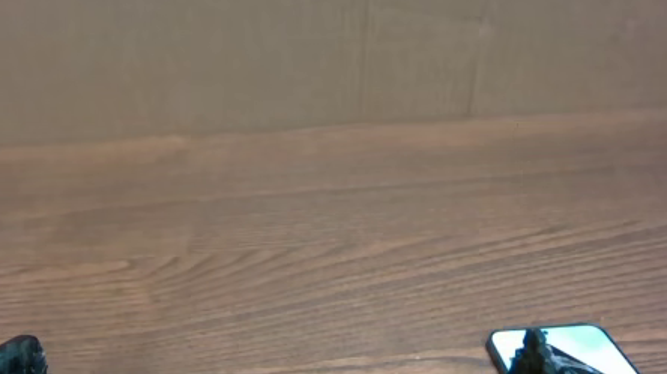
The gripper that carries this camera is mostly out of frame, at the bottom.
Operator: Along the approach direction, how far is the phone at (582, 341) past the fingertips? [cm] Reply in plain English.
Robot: Moving straight along its axis, the tool tip reaches the level of the phone at (582, 341) after 15.7 centimetres.
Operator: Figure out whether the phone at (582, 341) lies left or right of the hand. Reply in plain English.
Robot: With the gripper as reference, the phone at (582, 341) sits to the right.
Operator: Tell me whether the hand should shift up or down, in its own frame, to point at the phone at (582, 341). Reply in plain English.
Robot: In the gripper's own frame, the vertical direction toward the phone at (582, 341) is down.
